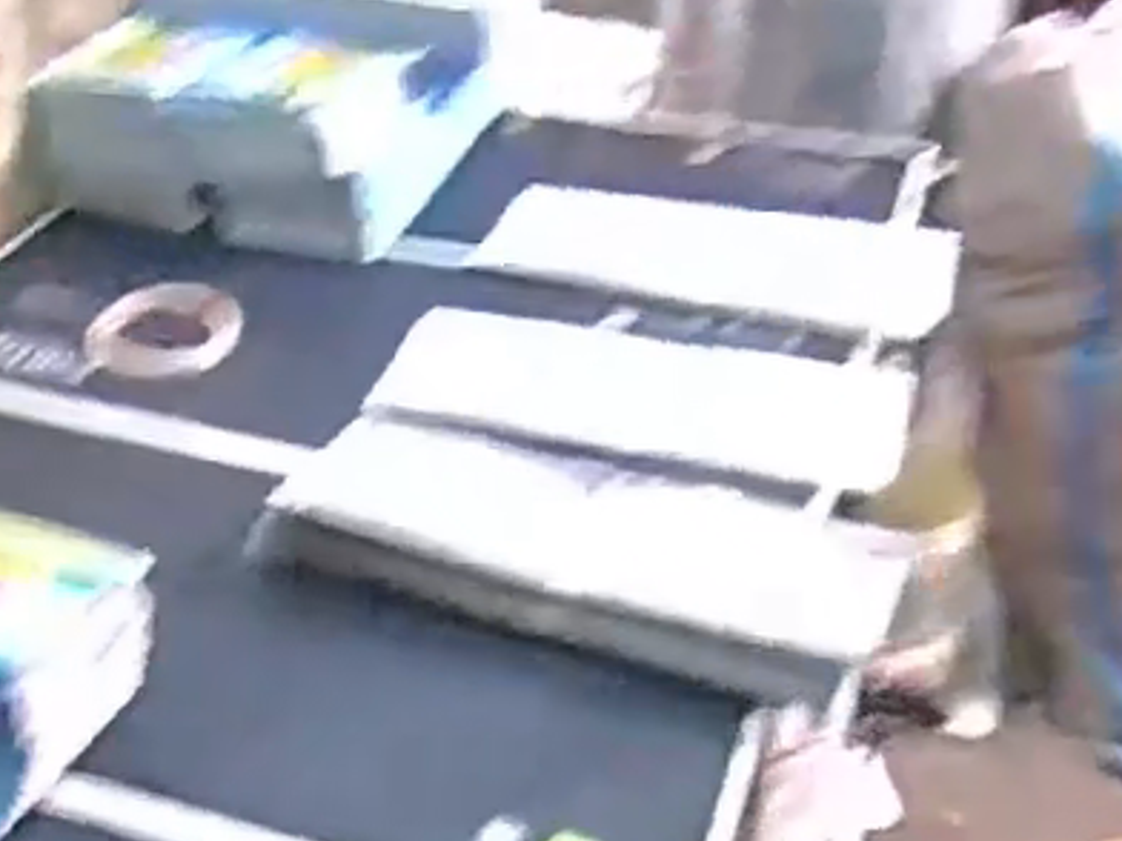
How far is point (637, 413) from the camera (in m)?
1.08
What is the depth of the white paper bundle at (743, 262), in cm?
123.7
